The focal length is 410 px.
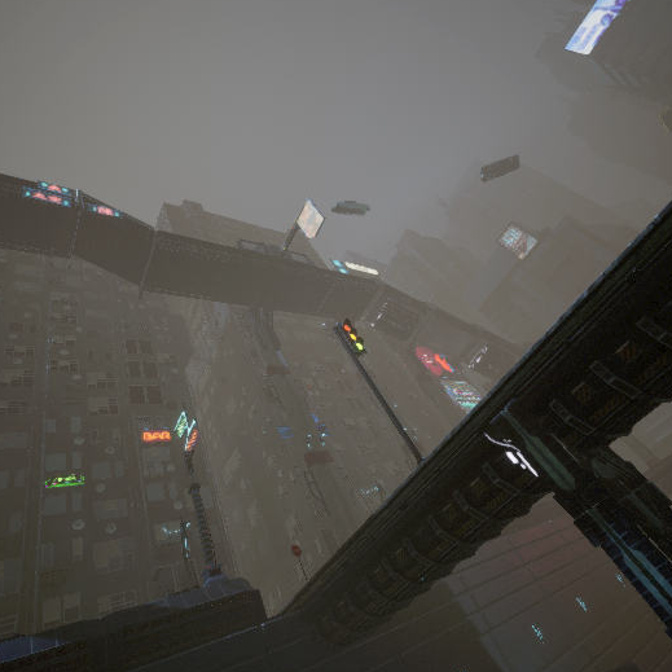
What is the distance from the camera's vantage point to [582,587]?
92.5 feet

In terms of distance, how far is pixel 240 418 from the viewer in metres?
44.7

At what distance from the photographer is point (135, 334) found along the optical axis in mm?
38969

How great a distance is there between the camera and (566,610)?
85.0 feet

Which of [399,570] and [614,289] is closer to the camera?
[614,289]

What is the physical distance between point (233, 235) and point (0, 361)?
145 feet

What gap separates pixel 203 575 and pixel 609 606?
1024 inches

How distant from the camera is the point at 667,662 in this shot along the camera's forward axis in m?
26.5

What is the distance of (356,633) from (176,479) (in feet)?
61.1

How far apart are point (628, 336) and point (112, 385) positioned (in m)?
36.8

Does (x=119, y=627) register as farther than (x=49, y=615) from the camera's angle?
No

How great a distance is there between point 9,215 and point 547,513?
45.7 meters

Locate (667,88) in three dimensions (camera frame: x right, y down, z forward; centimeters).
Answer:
(4960, -3729, 6371)

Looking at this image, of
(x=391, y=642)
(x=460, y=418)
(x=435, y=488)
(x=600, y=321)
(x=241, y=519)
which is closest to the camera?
(x=600, y=321)

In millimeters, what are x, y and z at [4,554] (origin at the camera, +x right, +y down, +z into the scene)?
(-18912, 12420, 23059)

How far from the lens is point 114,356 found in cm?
3714

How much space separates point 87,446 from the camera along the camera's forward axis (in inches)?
1125

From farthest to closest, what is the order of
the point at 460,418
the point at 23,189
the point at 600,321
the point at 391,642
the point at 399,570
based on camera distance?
the point at 460,418 > the point at 23,189 > the point at 391,642 > the point at 399,570 > the point at 600,321

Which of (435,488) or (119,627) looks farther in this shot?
(119,627)

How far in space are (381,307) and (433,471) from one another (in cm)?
3622

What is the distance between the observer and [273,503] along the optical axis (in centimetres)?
3792

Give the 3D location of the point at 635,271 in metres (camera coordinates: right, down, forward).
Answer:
(6.53, -1.44, 9.41)

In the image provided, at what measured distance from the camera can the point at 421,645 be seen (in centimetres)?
1938
